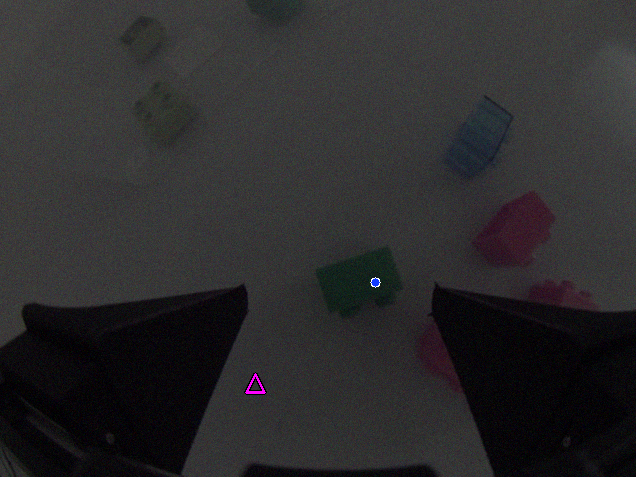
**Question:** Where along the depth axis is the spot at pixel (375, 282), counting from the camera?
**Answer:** 4.6 inches.

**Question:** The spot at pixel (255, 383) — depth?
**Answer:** 5.9 inches.

